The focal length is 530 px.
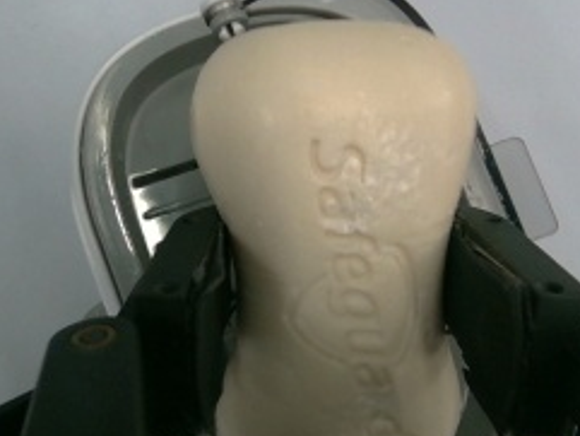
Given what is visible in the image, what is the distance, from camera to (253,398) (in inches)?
3.42

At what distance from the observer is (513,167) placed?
0.173 metres

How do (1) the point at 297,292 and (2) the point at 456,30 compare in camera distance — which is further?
(2) the point at 456,30

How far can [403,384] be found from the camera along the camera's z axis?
0.084 meters

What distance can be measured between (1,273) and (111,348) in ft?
0.345

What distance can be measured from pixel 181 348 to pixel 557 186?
6.02 inches

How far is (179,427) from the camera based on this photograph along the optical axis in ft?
0.242

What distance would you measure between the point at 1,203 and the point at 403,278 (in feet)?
0.412

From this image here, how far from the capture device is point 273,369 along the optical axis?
0.278ft

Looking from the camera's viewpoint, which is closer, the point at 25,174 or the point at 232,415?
the point at 232,415

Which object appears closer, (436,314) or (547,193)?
(436,314)

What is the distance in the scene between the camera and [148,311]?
0.071 m

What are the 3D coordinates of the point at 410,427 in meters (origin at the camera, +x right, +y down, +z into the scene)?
(0.020, 0.034, 0.085)

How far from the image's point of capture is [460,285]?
0.085m

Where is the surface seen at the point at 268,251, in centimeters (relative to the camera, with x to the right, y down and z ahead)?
(-0.3, 0.5, 8.0)

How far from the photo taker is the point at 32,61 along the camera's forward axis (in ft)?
0.518

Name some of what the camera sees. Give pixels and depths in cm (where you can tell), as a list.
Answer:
- cream soap bar (338, 242): 7.8 cm
- soap dish (99, 133)
- small metal stud (222, 10)

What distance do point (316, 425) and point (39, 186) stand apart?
113mm
